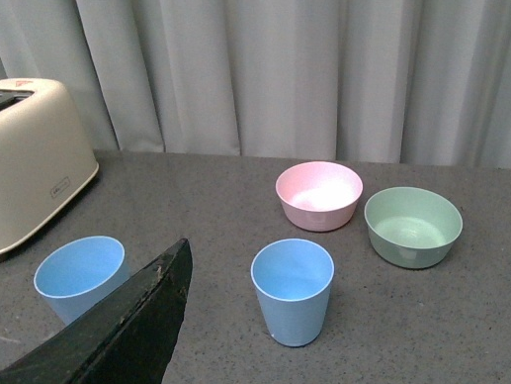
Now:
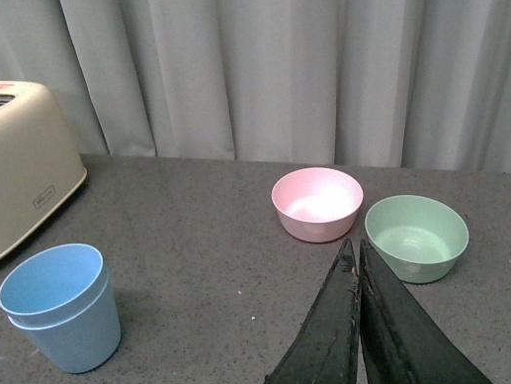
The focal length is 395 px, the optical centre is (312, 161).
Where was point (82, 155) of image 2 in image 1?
[94, 150]
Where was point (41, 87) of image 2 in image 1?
[57, 84]
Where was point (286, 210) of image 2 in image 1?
[289, 200]
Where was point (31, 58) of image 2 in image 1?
[47, 57]
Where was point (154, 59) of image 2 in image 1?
[164, 58]
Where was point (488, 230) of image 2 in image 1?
[482, 221]
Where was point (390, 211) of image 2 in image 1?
[389, 202]
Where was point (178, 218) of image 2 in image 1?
[186, 208]
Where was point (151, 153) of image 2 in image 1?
[160, 149]
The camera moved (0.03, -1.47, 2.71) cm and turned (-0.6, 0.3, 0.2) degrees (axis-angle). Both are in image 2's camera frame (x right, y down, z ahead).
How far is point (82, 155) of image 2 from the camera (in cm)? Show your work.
In image 1: (94, 150)
Lens distortion: small
Corrected for the turn = (94, 150) rotated by (0.6, -0.3, -0.2) degrees = (91, 147)
Shift in x = 91 - 82 = 9 px, too small to triangulate
Depth: about 69.7 cm
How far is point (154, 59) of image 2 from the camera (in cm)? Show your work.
In image 1: (164, 58)
Lens distortion: small
Corrected for the turn = (164, 58) rotated by (0.6, -0.3, -0.2) degrees = (161, 54)
Shift in x = 161 - 154 = 7 px, too small to triangulate
Depth: about 60.7 cm
